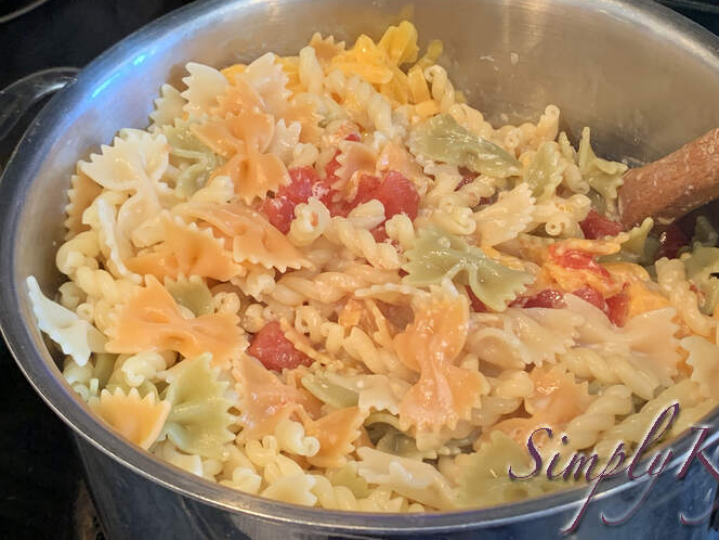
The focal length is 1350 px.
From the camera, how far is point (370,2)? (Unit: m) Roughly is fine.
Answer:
0.48 metres
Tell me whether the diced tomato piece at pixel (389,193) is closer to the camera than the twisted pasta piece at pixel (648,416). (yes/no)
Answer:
No
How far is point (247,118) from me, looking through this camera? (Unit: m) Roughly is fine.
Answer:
0.45 metres
